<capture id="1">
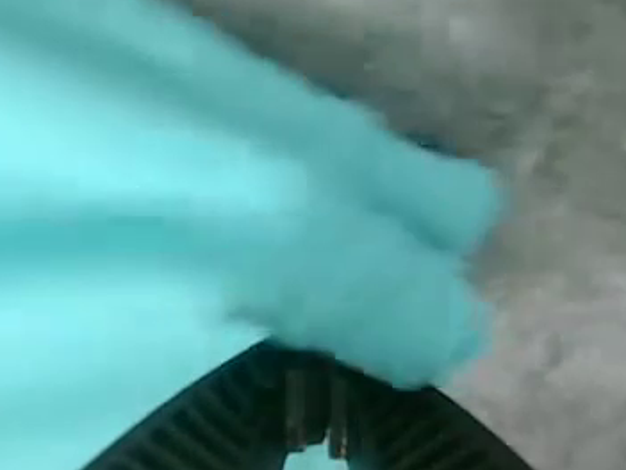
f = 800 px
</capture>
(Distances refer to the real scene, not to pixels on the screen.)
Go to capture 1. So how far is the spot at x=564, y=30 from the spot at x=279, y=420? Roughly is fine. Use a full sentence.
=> A string stretched from the spot at x=564, y=30 to the spot at x=279, y=420 would measure 7 centimeters.
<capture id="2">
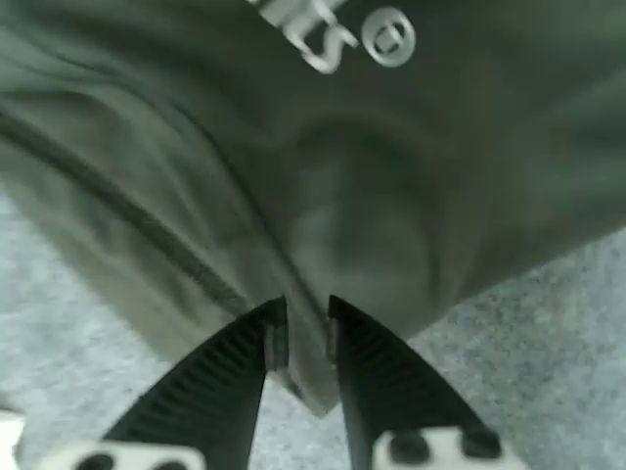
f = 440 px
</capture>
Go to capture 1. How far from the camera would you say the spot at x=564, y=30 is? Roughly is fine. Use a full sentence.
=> Measured from the camera, the spot at x=564, y=30 is 11 centimeters away.
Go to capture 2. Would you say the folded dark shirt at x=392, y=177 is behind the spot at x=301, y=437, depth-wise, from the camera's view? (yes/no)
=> No
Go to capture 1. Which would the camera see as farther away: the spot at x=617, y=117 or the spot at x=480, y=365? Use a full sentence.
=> Of the spot at x=617, y=117 and the spot at x=480, y=365, the one farther from the camera is the spot at x=480, y=365.
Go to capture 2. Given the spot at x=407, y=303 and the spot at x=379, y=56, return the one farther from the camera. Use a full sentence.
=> Of the spot at x=407, y=303 and the spot at x=379, y=56, the more remote from the camera is the spot at x=407, y=303.
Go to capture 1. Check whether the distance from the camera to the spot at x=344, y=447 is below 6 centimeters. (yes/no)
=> No
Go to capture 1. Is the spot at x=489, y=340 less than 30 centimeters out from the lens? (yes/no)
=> Yes
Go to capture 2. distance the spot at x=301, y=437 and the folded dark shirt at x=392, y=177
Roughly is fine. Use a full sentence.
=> distance from the spot at x=301, y=437 to the folded dark shirt at x=392, y=177 is roughly 13 centimeters
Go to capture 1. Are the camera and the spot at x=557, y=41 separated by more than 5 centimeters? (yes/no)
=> Yes
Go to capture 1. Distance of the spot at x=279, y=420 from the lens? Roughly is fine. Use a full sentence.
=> By my estimate, the spot at x=279, y=420 is 11 centimeters from the camera.
